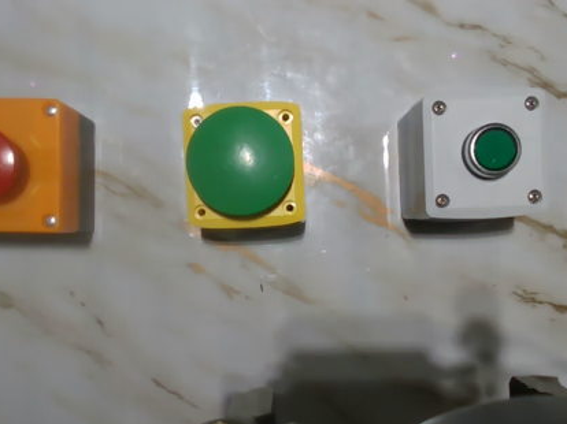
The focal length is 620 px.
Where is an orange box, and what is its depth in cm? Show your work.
Position in the image: (39, 122)
Edges: (8, 232), (10, 99)
Size in the image = √((10 − 8)² + (232 − 99)²) = 133 px
True size ≈ 7.7 cm
Depth = focal length × true size ÷ size in the image = 620 × 7.7 ÷ 133 = 35.9 cm
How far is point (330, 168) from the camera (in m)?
0.43
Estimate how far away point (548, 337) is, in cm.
43.2
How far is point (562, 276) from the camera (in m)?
0.43
